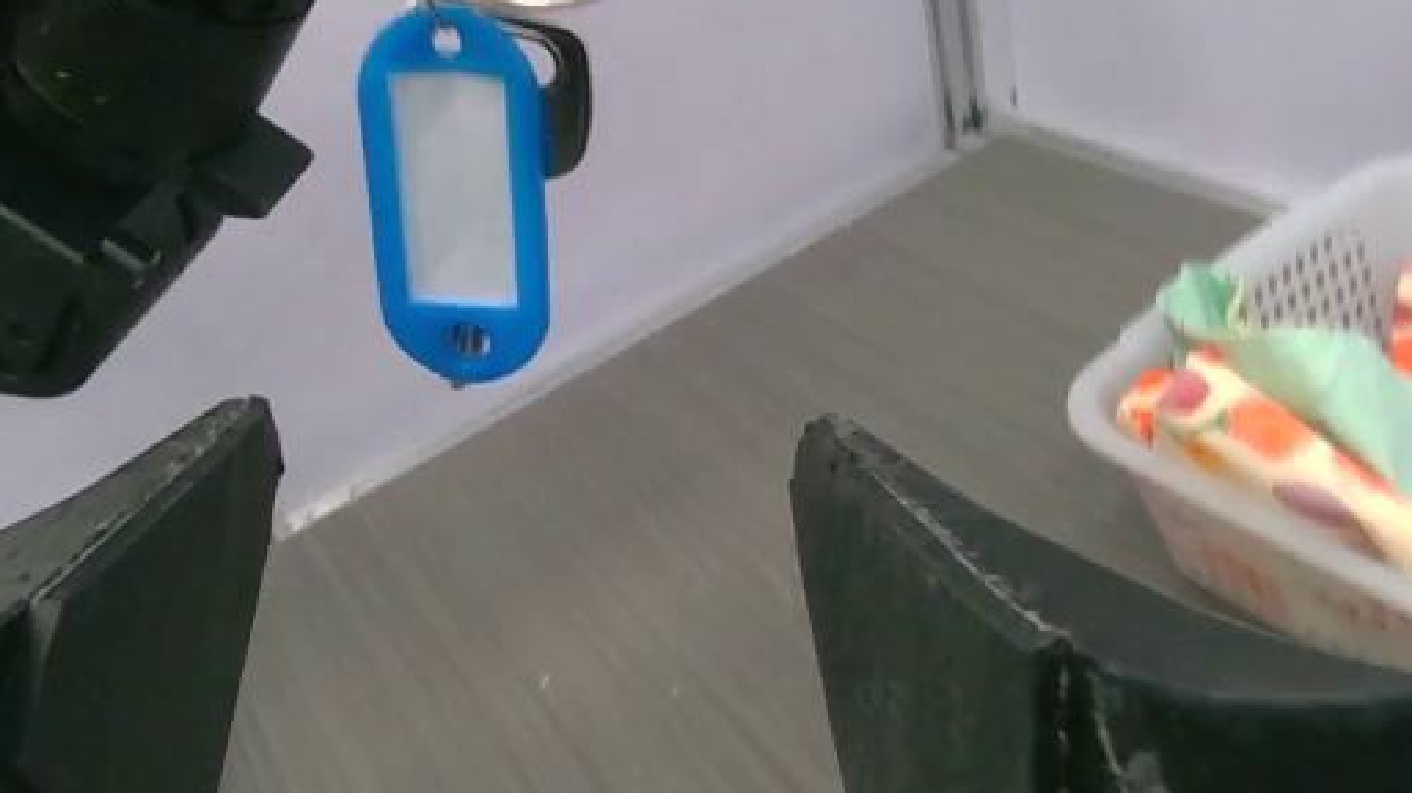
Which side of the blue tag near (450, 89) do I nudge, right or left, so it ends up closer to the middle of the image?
left

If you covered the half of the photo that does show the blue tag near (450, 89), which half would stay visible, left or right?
right

